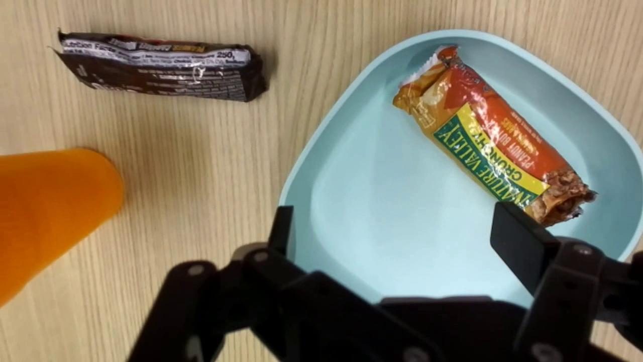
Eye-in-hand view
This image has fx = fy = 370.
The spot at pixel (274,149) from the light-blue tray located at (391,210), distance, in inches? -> 3.5 in.
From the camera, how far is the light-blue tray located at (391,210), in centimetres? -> 24.8 cm.
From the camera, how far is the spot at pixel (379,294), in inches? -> 10.4 in.
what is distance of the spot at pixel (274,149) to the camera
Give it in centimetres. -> 24.5 cm.
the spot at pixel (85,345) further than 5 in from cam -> Yep.
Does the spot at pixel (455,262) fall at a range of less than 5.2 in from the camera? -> Nope.
